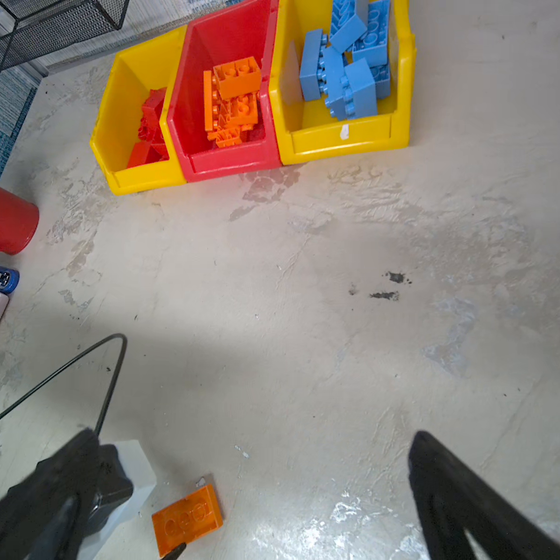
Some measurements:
In the gripper's forward direction, the gap from the tips to the orange lego near (189, 520) measures four inches.
Aligning the TCP with the orange lego near (189, 520) requires a shift to the left.
To aim directly at the orange lego near (189, 520), the end effector must shift, in its own camera frame, down.
